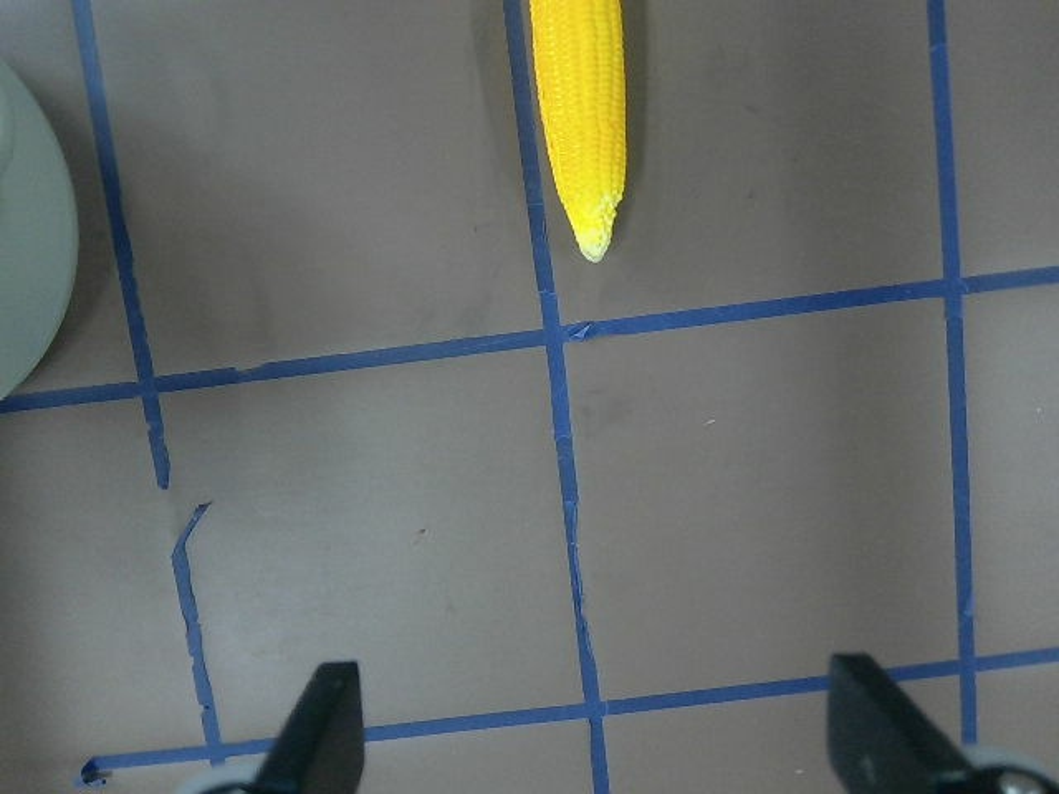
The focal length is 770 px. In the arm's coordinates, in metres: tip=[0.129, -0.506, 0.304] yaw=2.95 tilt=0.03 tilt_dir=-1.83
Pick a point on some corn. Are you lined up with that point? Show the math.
Corn: pixel (579, 58)
Where the gripper would land: (556, 458)
Gap right in the picture ≈ 0.014 m
Gap up in the picture ≈ 0.216 m
Picture right, in the arm's axes = (cos(yaw), sin(yaw)) = (cos(2.95), sin(2.95)) = (-0.982, 0.190)
Picture up, in the arm's axes = (-sin(yaw), cos(yaw)) = (-0.190, -0.982)
Move = gap right · picture right + gap up · picture up = 0.014 · (-0.982, 0.190) + 0.216 · (-0.190, -0.982) = (-0.055, -0.209) m
Target = tip + move = (0.129, -0.506) + (-0.055, -0.209) = (0.074, -0.715) m
Distance to move = √((-0.055)² + (-0.209)²) = 0.216 m
Lined up (within 0.02 m)? 0.216 ≥ 0.02, so no
